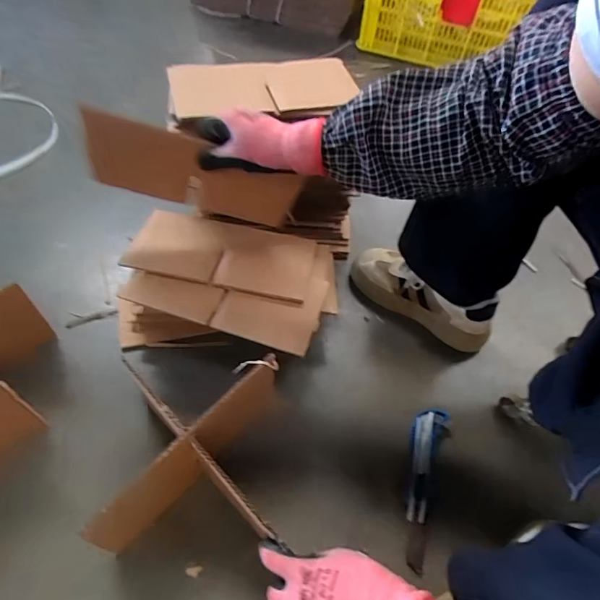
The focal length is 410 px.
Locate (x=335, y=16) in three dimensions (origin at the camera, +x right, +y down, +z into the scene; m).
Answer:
(0.119, -0.944, 1.382)

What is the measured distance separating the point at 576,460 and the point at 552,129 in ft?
0.89

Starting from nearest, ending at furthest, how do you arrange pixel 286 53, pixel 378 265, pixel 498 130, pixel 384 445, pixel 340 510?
pixel 498 130 → pixel 340 510 → pixel 384 445 → pixel 378 265 → pixel 286 53

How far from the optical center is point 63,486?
0.52 m

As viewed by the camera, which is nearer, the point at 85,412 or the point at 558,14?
the point at 558,14

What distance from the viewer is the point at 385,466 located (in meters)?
0.55

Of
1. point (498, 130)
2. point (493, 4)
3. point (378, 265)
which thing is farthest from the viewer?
point (493, 4)

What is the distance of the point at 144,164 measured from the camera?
0.48 m

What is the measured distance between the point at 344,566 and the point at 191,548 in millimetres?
218

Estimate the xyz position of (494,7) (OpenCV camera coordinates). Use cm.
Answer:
(54.0, -81.0, 114.8)

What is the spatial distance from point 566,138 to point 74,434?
2.094ft

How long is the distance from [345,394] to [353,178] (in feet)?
1.06

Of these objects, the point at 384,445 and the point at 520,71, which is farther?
the point at 384,445

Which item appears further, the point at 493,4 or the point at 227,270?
the point at 493,4

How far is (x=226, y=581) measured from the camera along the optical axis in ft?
1.52

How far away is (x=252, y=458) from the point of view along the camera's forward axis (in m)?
0.51

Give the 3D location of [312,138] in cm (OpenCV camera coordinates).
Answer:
(1.3, -16.1, 41.3)

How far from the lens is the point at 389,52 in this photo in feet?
4.31

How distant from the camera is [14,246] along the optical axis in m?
0.70

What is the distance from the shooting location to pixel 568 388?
39.9 centimetres

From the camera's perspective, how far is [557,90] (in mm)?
296

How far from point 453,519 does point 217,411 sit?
12.50 inches

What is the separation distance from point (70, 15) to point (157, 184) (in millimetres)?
1137
